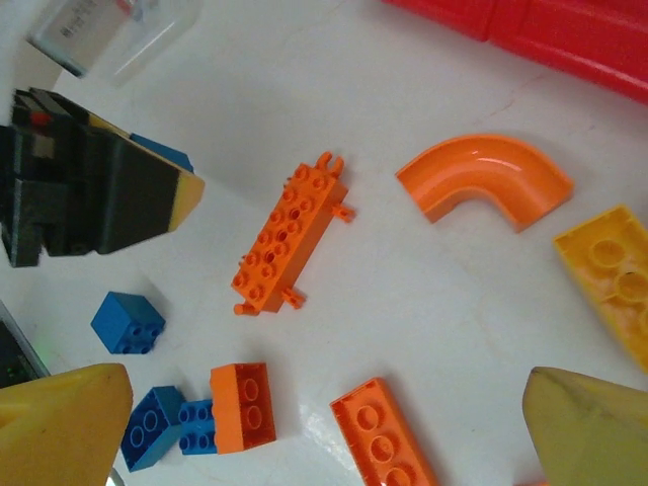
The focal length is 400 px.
- The blue lego located at x=127, y=323 width, in m? Digits only.
= 0.049
- How wide does the orange brick located at x=241, y=409 measure, in m? Digits only.
= 0.035
- Compute the depth of the blue lego located at x=127, y=323 in camera coordinates. Give it in m. Digits only.
= 0.290
- I'd like the distance from the camera to the orange brick located at x=241, y=409. Give it in m. Digits only.
= 0.228
